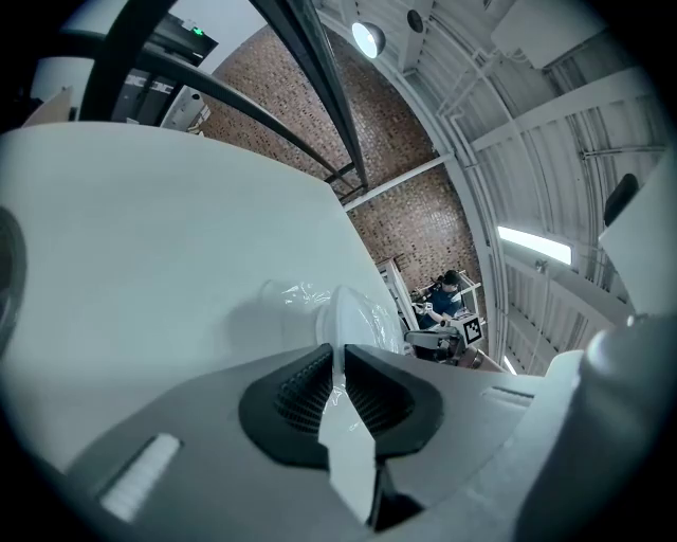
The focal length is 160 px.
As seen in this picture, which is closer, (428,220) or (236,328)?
(236,328)

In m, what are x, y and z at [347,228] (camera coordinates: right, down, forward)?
(0.037, -0.133, 0.552)

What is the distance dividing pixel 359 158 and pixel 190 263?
125.7 cm

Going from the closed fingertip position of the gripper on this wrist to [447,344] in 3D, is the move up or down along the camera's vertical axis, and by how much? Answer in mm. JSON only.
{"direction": "down", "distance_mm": 131}

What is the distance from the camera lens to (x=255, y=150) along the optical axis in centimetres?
276.0

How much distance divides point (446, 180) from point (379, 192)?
4.106 ft

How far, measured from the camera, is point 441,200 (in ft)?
7.904

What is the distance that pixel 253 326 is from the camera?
107 mm

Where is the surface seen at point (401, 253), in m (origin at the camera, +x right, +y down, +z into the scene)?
(1.216, -0.233, 2.895)

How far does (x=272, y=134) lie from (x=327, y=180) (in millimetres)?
2616

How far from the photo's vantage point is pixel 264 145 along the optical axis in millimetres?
2690

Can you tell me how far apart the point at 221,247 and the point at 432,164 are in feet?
10.217

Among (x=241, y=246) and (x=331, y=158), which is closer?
(x=241, y=246)

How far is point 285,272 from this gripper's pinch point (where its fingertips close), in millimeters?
98

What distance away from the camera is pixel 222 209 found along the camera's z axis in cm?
12.1

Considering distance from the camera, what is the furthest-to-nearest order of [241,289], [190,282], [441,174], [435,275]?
1. [435,275]
2. [441,174]
3. [241,289]
4. [190,282]

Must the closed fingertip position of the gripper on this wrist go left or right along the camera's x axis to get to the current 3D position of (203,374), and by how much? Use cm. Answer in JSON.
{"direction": "left", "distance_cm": 8.1}

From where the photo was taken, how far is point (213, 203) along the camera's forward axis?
0.113 meters

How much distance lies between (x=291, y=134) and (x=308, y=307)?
584mm

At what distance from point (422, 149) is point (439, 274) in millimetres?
2339

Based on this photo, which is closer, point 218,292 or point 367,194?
point 218,292

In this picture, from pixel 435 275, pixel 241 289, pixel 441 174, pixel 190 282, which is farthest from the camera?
pixel 435 275

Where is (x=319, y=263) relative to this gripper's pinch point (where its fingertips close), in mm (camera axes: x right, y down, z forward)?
(-35, -58, 144)

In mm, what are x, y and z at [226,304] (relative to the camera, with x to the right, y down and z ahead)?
(-75, 26, 96)

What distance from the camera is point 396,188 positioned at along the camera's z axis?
253.3 centimetres

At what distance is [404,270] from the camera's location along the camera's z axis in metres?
2.987

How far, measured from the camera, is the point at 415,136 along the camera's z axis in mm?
2148
